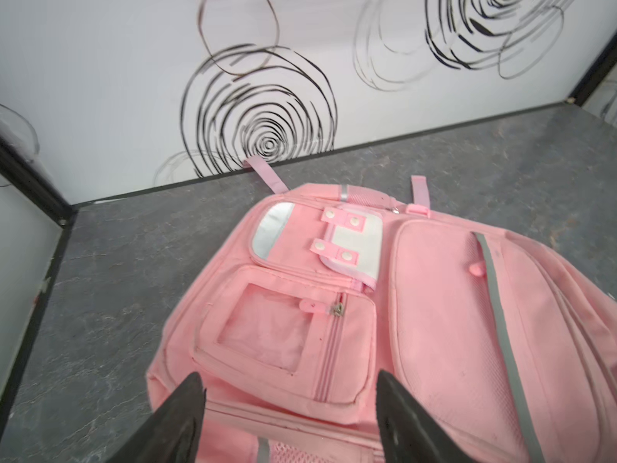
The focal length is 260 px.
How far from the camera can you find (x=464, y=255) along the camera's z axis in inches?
12.45

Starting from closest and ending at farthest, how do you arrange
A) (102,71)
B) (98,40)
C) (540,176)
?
(98,40) → (102,71) → (540,176)

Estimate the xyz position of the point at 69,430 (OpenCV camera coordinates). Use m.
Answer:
(-0.270, 0.209, 0.269)

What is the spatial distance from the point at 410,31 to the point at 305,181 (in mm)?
307

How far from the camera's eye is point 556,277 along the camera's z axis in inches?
11.12

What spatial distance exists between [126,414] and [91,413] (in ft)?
0.139

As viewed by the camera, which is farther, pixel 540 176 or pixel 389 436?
pixel 540 176

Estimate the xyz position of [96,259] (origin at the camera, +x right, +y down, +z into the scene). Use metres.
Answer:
(-0.348, 0.044, 0.400)

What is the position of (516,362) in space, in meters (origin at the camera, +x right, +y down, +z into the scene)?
(0.184, 0.109, 0.242)

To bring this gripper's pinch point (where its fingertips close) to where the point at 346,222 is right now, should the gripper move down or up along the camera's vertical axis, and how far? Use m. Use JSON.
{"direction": "up", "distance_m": 0.064}

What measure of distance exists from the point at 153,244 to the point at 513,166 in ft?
2.217

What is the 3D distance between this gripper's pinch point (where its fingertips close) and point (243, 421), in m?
0.139

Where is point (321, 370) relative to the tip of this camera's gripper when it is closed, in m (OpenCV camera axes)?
(0.017, 0.061, 0.132)

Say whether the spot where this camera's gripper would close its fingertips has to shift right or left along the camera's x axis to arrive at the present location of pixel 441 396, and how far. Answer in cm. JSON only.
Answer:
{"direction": "right", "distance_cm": 12.1}

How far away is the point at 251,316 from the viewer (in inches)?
10.23

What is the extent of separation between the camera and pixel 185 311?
247 mm

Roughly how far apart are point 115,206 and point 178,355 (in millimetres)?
391

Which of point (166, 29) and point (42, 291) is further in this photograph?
point (42, 291)

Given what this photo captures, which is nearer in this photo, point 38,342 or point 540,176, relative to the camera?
point 38,342

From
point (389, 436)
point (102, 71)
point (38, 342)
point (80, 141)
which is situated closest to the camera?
point (389, 436)

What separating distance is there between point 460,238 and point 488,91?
465 mm

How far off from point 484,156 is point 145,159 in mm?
678

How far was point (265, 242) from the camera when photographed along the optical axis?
32.9cm

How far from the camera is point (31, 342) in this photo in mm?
324

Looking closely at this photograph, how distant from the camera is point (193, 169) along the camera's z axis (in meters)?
0.534

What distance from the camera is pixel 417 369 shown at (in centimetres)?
23.9

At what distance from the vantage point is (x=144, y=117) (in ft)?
1.466
